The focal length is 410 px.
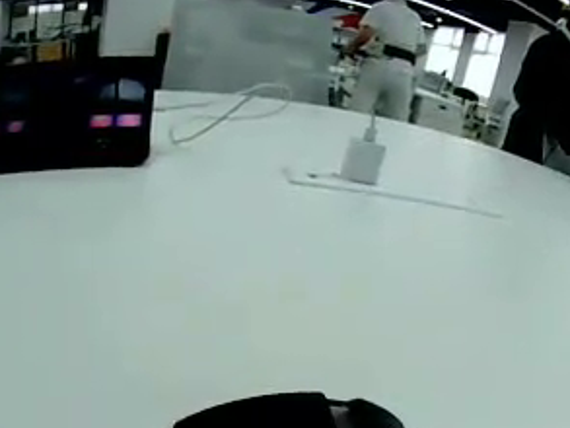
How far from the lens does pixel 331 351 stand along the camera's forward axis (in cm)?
22.6

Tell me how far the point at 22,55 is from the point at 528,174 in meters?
5.687

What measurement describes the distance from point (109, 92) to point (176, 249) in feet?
0.865

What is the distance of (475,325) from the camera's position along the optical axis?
0.894 ft

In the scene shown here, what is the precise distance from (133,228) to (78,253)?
55 millimetres

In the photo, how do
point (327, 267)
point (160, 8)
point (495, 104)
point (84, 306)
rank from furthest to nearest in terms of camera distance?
point (495, 104)
point (160, 8)
point (327, 267)
point (84, 306)

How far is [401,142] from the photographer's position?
0.826 meters

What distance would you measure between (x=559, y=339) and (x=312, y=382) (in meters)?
0.228

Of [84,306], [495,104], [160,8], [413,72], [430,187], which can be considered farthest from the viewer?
[495,104]

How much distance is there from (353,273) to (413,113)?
3026mm

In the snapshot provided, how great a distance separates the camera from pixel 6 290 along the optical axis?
9.01 inches

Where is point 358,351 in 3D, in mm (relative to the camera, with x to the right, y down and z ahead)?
(44, 80, 229)

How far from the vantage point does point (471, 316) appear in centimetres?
28.3

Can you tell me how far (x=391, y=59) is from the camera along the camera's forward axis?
8.862 ft

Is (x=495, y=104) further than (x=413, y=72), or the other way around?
(x=495, y=104)

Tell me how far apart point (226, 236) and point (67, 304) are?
0.142 metres

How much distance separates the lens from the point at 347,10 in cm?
610.5

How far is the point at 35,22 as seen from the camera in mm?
4265

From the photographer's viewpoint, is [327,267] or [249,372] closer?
[249,372]

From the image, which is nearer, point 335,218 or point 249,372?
point 249,372

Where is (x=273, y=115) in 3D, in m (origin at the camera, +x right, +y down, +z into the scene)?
(-0.024, -0.202, 0.825)

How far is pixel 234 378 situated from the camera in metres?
0.196

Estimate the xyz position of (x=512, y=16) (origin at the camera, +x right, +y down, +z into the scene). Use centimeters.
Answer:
(341.9, -334.1, 525.0)
